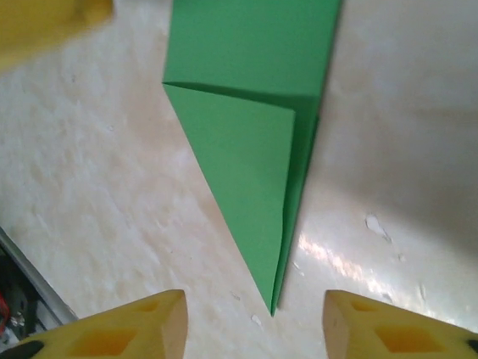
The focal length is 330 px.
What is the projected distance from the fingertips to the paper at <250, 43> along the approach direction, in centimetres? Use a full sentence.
Along the gripper's pointing direction, the paper at <250, 43> lies ahead of the fingertips by 9.4 cm.
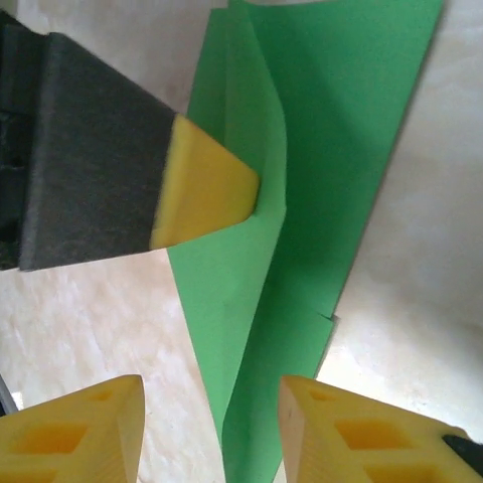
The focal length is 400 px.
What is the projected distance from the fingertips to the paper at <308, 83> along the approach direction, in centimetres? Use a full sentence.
Along the gripper's pointing direction, the paper at <308, 83> lies ahead of the fingertips by 7.9 cm.
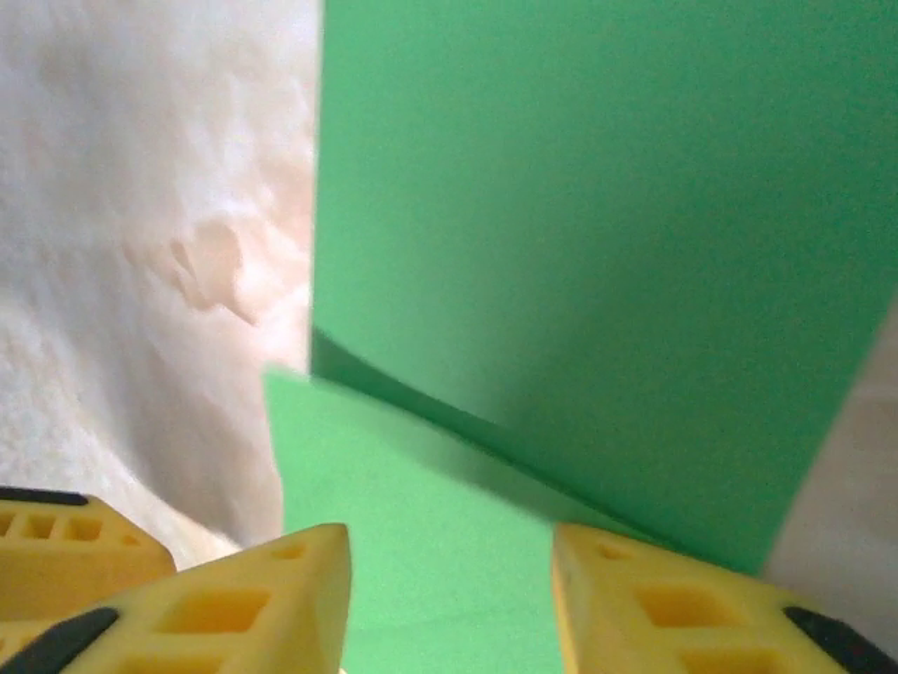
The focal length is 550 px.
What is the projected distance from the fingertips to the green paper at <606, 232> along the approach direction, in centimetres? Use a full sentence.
Along the gripper's pointing direction, the green paper at <606, 232> lies ahead of the fingertips by 1.0 cm.
